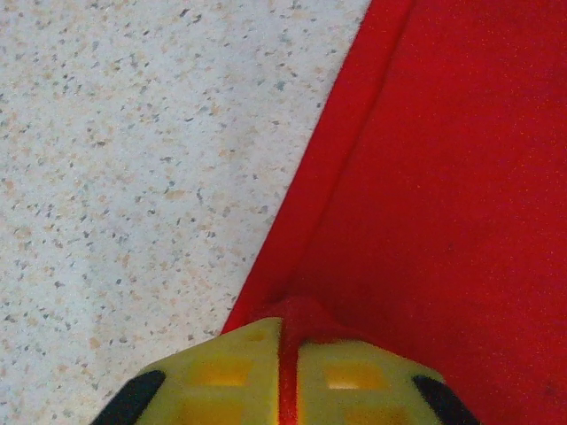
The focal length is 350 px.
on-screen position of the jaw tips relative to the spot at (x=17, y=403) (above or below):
above
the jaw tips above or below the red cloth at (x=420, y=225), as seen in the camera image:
below
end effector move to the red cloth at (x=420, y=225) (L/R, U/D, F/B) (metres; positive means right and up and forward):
[+0.048, +0.011, +0.043]
